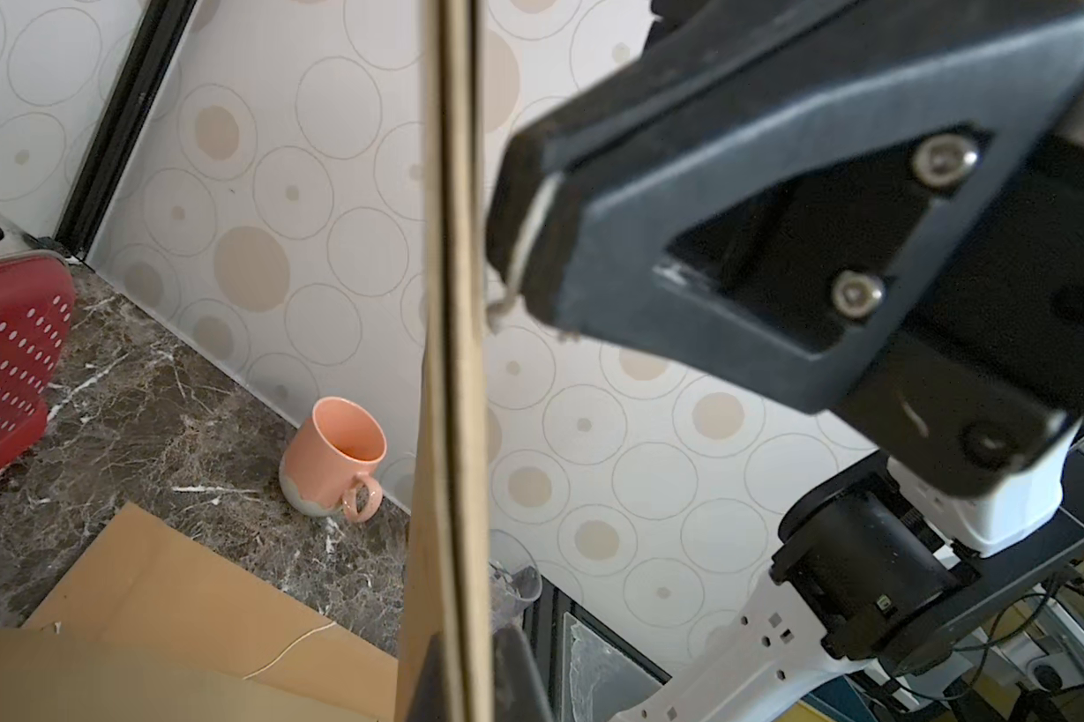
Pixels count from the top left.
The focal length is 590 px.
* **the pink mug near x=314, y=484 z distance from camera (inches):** 24.1
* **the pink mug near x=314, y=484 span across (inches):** 4.1
